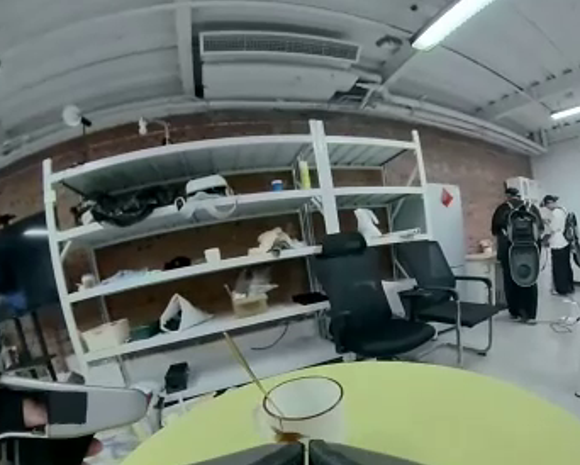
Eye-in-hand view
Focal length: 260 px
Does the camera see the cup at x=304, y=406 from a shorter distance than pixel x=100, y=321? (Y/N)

Y

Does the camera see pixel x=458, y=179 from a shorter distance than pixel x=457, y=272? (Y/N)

N

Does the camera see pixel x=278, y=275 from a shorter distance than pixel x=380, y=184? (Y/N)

Y

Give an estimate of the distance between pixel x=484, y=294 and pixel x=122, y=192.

In the real scene, pixel x=484, y=294 and pixel x=122, y=192 are separated by 453 centimetres, point to point.

